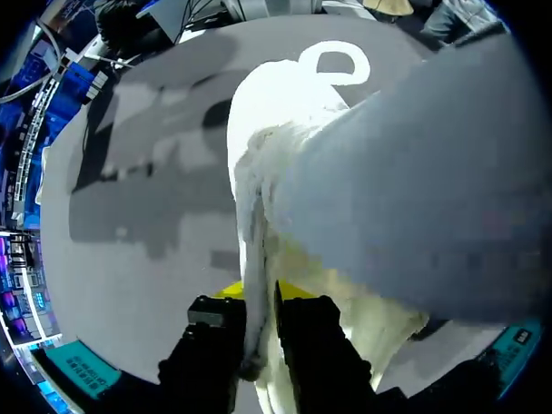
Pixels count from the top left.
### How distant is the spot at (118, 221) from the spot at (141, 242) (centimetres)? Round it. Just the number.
5

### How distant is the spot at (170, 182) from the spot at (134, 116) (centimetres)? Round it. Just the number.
14

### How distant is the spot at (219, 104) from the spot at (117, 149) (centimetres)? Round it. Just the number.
17

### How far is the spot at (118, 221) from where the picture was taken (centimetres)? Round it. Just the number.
19

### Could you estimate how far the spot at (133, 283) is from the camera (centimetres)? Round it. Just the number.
18

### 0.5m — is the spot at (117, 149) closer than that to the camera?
yep

